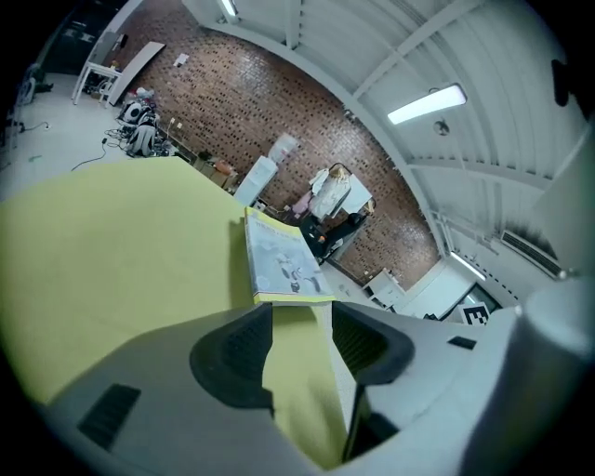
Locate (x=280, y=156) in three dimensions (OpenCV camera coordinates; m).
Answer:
(-0.291, -1.187, 1.932)

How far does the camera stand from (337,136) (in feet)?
6.635

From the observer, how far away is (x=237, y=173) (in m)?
2.044

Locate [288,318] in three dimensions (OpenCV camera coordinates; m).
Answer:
(-0.020, 0.150, 0.233)

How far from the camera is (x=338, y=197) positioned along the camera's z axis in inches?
75.17

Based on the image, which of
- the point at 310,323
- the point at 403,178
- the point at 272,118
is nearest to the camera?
the point at 310,323

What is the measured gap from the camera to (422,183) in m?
2.374

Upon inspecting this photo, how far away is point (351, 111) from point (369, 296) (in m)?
4.093

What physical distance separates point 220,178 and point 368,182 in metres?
2.460

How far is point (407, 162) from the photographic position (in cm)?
221.5

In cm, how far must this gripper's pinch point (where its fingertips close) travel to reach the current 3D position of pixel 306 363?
16.5

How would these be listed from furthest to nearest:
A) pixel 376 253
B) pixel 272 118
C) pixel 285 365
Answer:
pixel 376 253 > pixel 272 118 > pixel 285 365

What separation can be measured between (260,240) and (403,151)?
10.581ft

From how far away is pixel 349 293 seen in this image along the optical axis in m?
2.526

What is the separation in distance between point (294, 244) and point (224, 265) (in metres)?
0.202

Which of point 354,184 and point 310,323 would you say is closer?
point 310,323

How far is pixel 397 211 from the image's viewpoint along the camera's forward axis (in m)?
2.622

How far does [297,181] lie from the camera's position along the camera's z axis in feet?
7.524

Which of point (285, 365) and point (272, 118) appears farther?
point (272, 118)

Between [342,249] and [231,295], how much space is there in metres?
2.258

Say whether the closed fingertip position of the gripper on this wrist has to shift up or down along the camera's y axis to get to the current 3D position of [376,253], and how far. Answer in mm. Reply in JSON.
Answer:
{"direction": "down", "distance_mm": 354}

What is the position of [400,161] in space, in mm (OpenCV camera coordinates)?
(1925, -1432, 2173)

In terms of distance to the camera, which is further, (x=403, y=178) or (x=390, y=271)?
(x=390, y=271)

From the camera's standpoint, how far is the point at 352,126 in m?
1.959

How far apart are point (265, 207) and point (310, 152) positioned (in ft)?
3.938

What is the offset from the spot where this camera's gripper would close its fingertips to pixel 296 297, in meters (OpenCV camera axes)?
(-0.014, 0.054, 0.123)

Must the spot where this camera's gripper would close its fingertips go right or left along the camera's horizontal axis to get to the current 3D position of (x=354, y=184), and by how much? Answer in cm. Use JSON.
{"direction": "right", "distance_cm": 81.1}
